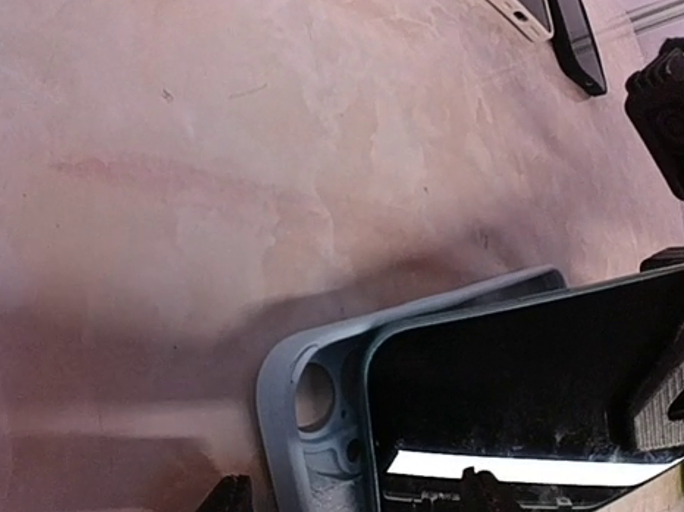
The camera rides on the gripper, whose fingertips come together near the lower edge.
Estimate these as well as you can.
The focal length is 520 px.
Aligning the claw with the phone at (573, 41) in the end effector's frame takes 14.8cm right and 7.1cm up.
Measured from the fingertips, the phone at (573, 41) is 31.6cm away.
